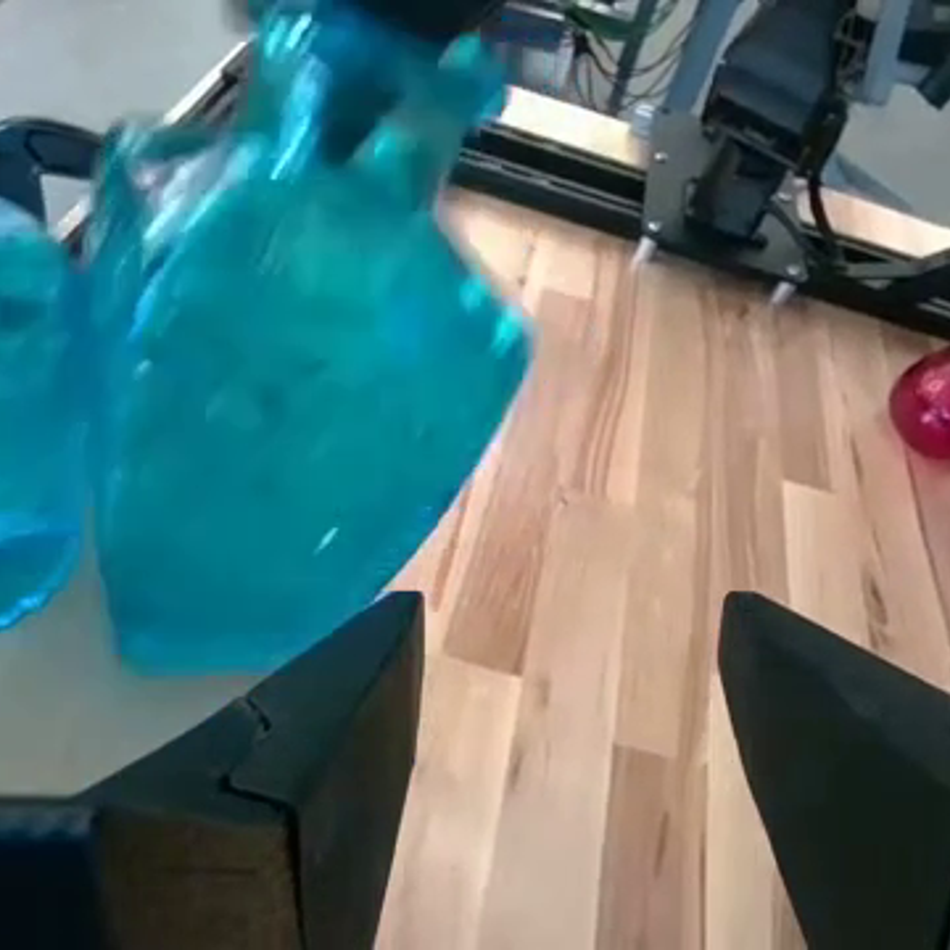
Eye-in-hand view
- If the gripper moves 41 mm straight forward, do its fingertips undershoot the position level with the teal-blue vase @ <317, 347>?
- No.
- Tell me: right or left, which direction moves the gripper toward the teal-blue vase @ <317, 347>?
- Left.
